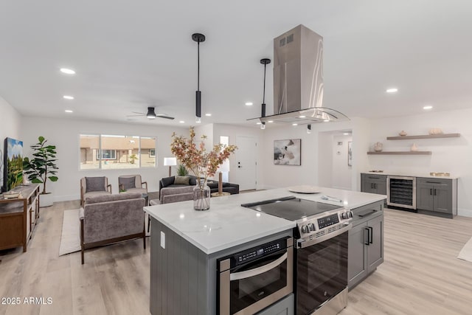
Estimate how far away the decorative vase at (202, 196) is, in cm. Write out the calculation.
Edges: (201, 178), (201, 210)
True size ≈ 28.8 cm
Size in the image = 210 - 178 = 32 px
Focal length ≈ 230 px
Depth = focal length × true size / size in the image = 230 × 28.8 / 32 = 207.0 cm
